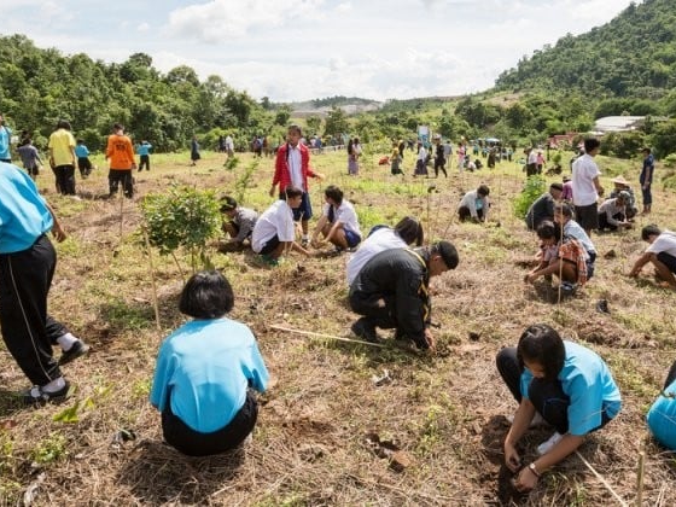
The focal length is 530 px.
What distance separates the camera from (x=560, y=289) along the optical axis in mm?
5377

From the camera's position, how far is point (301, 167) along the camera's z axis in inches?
292

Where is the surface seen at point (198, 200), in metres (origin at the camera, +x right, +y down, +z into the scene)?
(-1.34, -0.51, 5.23)

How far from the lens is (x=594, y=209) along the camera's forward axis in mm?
6935

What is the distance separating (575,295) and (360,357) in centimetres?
293

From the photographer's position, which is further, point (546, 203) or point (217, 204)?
point (546, 203)

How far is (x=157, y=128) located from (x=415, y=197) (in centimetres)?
2859

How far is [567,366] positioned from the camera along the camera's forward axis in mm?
2741

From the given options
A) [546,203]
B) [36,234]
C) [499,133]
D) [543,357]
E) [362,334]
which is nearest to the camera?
[543,357]

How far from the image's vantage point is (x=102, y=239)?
25.7ft

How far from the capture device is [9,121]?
31.8m

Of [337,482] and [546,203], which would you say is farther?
[546,203]

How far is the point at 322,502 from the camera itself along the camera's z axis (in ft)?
9.04

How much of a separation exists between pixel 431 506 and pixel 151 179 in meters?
14.9

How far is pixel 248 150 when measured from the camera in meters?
41.6

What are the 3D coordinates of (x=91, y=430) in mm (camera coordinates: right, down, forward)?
(-1478, 1066, 3298)

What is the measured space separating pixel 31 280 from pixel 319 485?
212 centimetres

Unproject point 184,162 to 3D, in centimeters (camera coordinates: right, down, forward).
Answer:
(-669, -400, 2367)

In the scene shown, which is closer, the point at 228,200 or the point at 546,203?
the point at 228,200

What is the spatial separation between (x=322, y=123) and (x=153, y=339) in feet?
200

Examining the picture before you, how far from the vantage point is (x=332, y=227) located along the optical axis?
23.8 feet

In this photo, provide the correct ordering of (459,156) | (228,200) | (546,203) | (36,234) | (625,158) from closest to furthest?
(36,234), (228,200), (546,203), (459,156), (625,158)

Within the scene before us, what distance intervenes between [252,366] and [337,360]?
1.39 m
